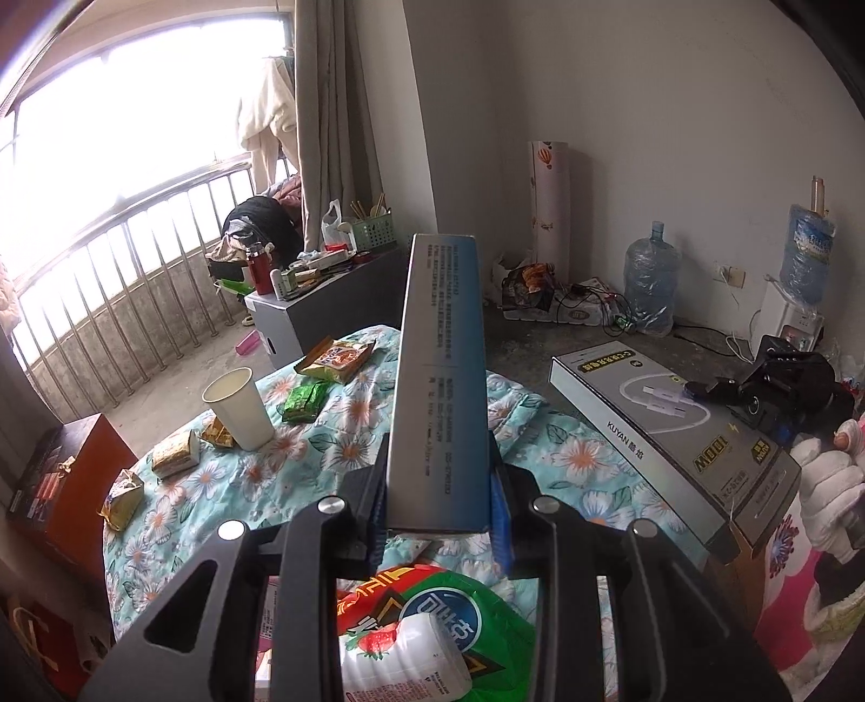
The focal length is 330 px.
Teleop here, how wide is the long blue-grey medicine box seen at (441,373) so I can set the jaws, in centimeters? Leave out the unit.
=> 2.9
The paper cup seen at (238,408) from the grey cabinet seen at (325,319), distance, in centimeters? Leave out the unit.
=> 79.4
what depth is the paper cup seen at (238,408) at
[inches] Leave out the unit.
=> 12.8
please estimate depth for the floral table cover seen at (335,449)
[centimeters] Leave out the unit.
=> 34.0
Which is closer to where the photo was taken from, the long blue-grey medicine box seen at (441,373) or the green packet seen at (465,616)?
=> long blue-grey medicine box
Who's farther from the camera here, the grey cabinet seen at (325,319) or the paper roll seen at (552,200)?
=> paper roll
